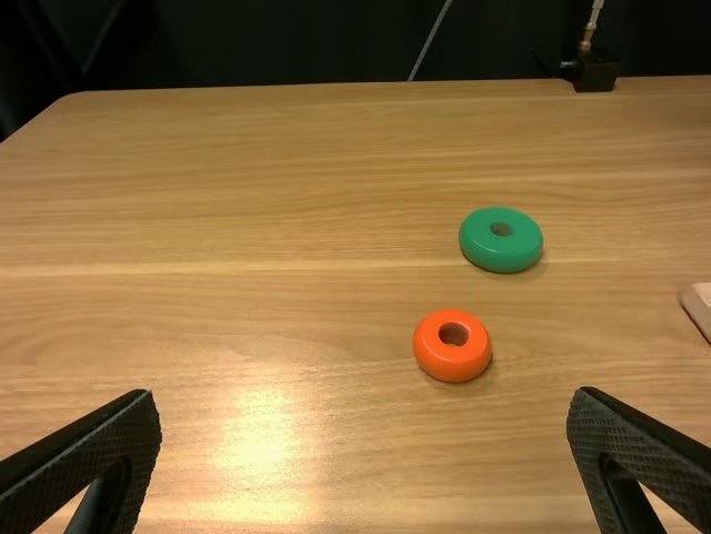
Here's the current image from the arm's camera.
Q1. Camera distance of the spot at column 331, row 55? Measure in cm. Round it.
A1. It's roughly 62 centimeters from the lens.

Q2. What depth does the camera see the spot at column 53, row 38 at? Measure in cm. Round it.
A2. About 57 centimeters.

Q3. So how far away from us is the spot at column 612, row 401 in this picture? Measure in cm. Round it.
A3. About 7 centimeters.

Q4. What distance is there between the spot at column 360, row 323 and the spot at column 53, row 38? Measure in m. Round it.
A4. Best guess: 0.60 meters.

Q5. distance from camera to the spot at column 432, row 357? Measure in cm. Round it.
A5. The camera is 23 centimeters from the spot at column 432, row 357.

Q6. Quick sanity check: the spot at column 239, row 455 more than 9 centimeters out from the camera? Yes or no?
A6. yes

